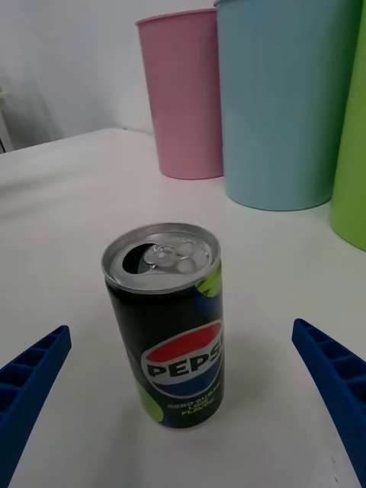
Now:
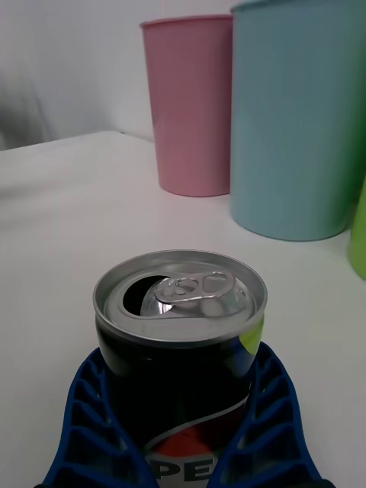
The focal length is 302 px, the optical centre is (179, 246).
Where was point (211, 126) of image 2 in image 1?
[204, 112]
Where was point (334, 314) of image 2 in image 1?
[313, 266]
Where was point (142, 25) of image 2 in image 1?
[137, 23]
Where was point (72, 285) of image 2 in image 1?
[83, 255]
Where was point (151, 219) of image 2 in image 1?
[152, 200]
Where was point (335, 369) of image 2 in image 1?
[310, 306]
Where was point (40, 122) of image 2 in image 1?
[46, 124]
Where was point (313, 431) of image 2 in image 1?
[287, 349]
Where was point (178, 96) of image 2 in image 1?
[173, 86]
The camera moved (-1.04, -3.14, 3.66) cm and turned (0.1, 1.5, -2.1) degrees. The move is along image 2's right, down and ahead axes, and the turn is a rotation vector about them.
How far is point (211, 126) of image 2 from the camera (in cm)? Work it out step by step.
In image 1: (204, 112)
Lens distortion: small
Corrected for the turn = (204, 112) rotated by (-0.1, -1.5, 2.1) degrees = (201, 114)
Disparity in y = 114 - 126 = -12 px
Pixels from centre = 114 - 246 = -132 px
Depth = (focal length * move down - pixels from centre * move ahead) / disparity = (302 * (-3.14) - (-132) * 3.66) / (-12) = (-948.28 - (-483.12)) / (-12) = -465.16 / (-12) = 38.8 cm
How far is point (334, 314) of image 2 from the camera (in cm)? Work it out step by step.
In image 1: (313, 266)
Lens distortion: small
Corrected for the turn = (313, 266) rotated by (-0.1, -1.5, 2.1) degrees = (303, 271)
Disparity in y = 271 - 314 = -43 px
Pixels from centre = 271 - 246 = 25 px
Depth = (focal length * move down - pixels from centre * move ahead) / disparity = (302 * (-3.14) - 25 * 3.66) / (-43) = (-948.28 - 91.5) / (-43) = -1039.78 / (-43) = 24.2 cm
